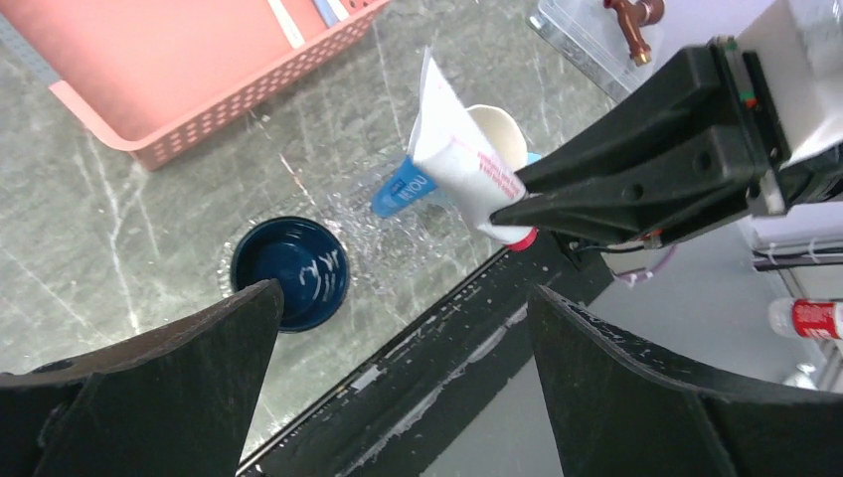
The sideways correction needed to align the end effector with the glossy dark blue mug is 11.9 centimetres left.
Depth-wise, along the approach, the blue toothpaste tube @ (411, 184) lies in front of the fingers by 18.4 centimetres.
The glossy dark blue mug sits 40.1 centimetres from the camera.
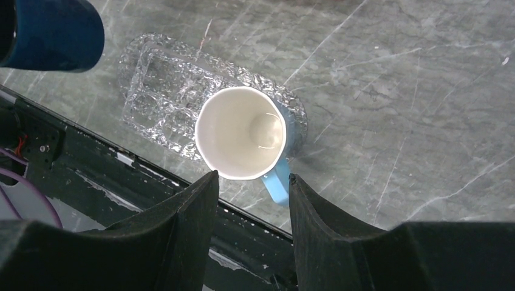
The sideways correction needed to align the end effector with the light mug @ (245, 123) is 1.5 centimetres left.
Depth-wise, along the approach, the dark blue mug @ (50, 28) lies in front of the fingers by 15.2 centimetres.
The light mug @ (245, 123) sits 31.6 centimetres from the camera.
